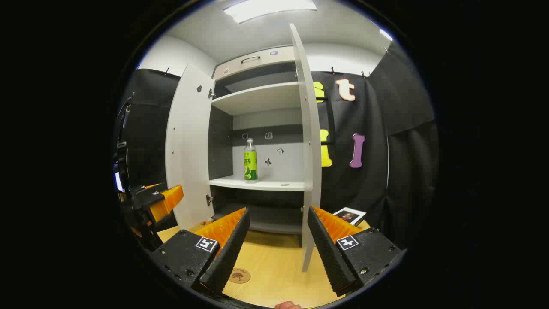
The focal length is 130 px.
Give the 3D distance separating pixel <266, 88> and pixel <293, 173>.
The distance is about 512 mm.
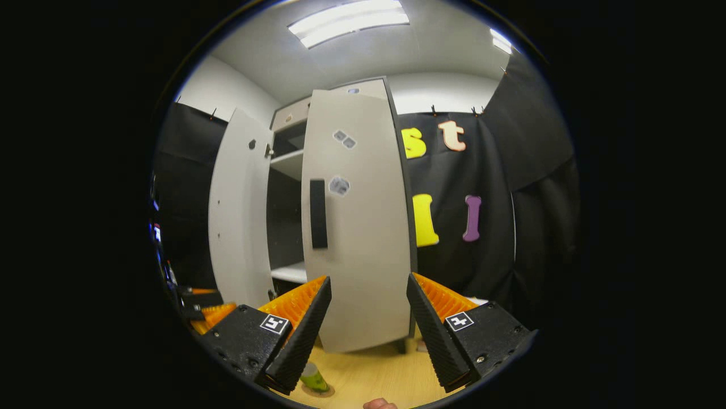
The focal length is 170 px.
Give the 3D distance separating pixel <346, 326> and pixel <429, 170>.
The distance is about 876 mm.
